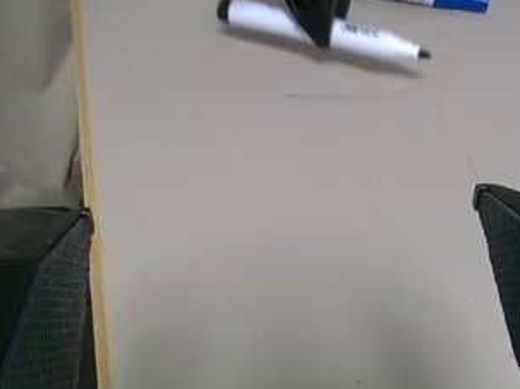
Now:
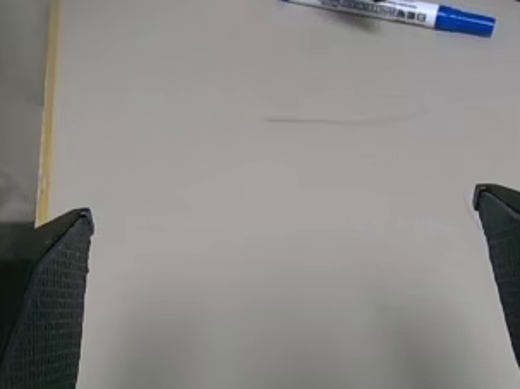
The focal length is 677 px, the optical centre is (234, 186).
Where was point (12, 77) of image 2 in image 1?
[12, 65]
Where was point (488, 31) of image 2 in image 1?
[483, 7]
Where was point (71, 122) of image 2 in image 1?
[101, 104]
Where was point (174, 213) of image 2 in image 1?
[204, 183]
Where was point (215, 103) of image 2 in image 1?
[233, 83]
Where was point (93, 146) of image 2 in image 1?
[124, 125]
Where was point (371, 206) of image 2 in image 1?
[383, 172]
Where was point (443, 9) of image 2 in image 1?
out of view
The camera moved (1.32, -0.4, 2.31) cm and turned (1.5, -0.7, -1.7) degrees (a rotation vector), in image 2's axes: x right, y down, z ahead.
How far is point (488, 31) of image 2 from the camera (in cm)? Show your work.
Same point in image 1: (483, 7)
Lens distortion: small
Without the rotation = (483, 7) rotated by (-1.5, 0.7, 1.7) degrees = (496, 33)
Disparity in x = 496 - 488 = 8 px, too small to triangulate
Depth ≈ 35.5 cm
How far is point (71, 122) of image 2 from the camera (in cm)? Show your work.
Same point in image 1: (101, 104)
Lens distortion: small
Without the rotation = (101, 104) rotated by (-1.5, 0.7, 1.7) degrees = (112, 118)
Disparity in x = 112 - 71 = 41 px
Pixels from centre = 112 - 234 = -122 px
Depth = (focal length * move right - pixels from centre * move ahead) / disparity = (677 * 1.32 - (-122) * 2.31) / 41 = (893.64 - (-281.82)) / 41 = 1175.46 / 41 = 28.7 cm
